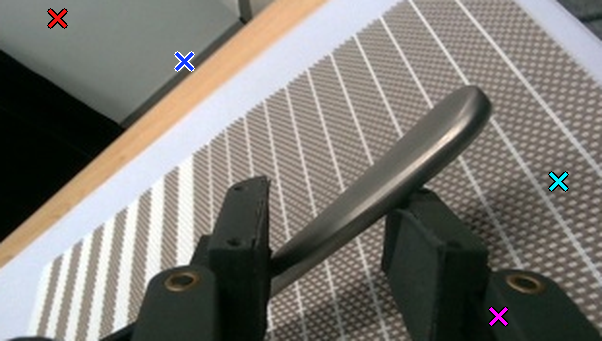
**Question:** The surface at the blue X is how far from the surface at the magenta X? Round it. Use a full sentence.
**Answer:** The real-world distance between the surface at the magenta X and the surface at the blue X is approximately 1.84 m.

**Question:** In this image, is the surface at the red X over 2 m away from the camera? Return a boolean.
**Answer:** False

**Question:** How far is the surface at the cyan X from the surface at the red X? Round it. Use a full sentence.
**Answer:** The real-world distance between the surface at the cyan X and the surface at the red X is approximately 1.81 m.

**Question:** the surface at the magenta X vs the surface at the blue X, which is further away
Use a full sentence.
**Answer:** Of the two, the surface at the magenta X and the surface at the blue X, the farther is the surface at the blue X.

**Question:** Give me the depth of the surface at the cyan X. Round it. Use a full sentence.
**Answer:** The estimated depth of the surface at the cyan X from the camera is 0.11 m.

